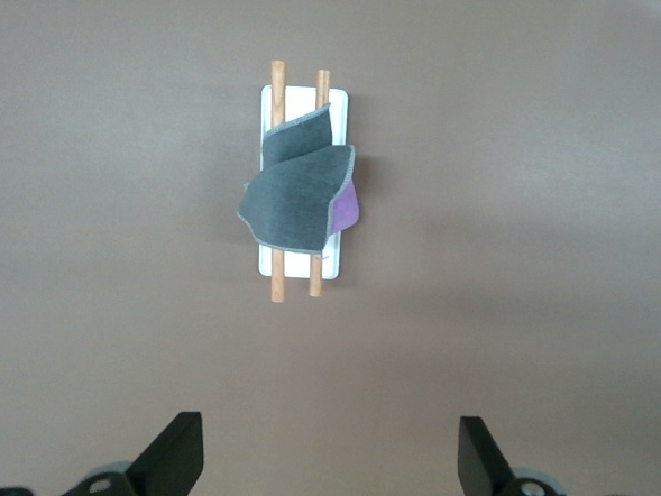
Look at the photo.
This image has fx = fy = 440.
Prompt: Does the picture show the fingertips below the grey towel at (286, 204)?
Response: yes

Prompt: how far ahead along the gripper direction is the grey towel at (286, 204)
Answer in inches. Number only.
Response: 11.2

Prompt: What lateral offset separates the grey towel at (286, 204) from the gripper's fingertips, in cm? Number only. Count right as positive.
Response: -6.3

